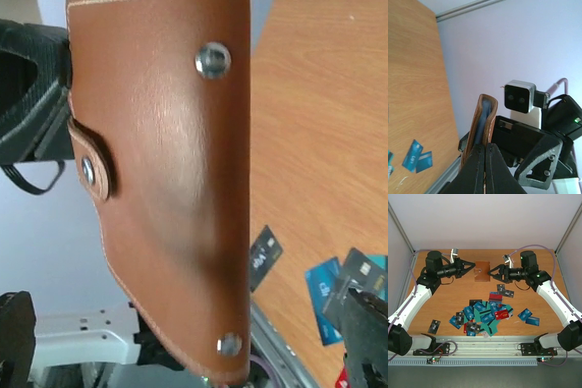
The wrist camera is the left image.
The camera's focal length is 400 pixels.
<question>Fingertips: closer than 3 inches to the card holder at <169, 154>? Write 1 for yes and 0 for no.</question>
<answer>1</answer>
